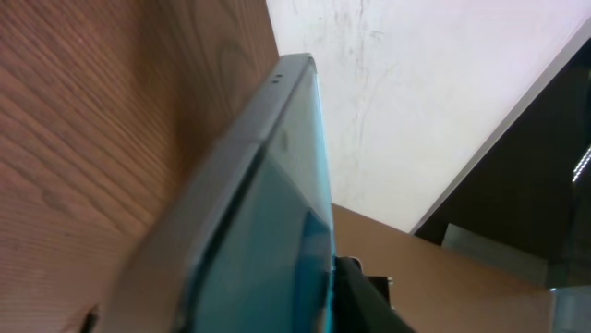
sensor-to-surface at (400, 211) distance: 88.7 cm
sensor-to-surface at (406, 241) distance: 100.1 cm
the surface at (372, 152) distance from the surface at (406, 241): 49.0 cm
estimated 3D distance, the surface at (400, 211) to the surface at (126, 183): 75.7 cm
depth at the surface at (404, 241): 100.2 cm
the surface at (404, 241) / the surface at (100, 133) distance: 95.0 cm
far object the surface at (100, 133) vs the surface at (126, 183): The surface at (126, 183)
